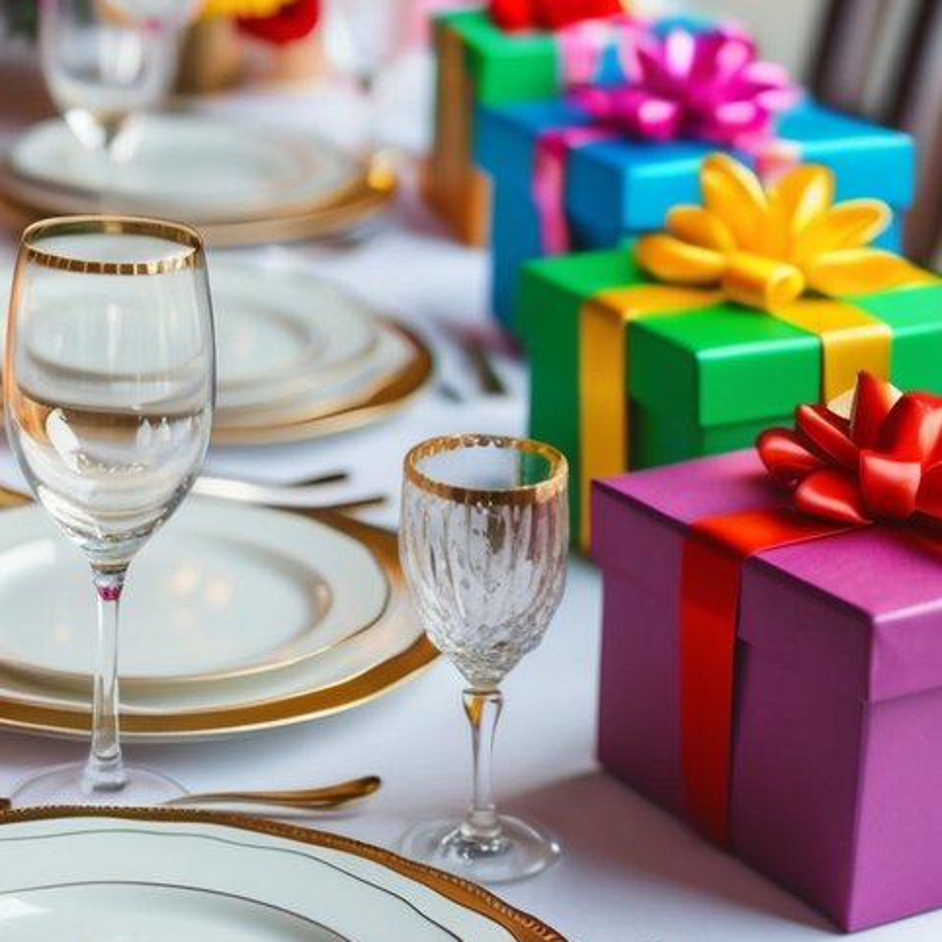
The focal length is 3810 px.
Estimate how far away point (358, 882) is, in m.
1.40
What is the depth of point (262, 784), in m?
1.57
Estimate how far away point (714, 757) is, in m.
1.51
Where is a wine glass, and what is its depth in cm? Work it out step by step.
Location: (108, 427)
Endpoints: (100, 796), (114, 221)
Span in the image = √((114 − 100)² + (796 − 221)²) = 575 px
True span ≈ 22.2 cm
Distance from the camera = focal length × true span / span in the image = 3810 × 22.2 / 575 = 147.1 cm
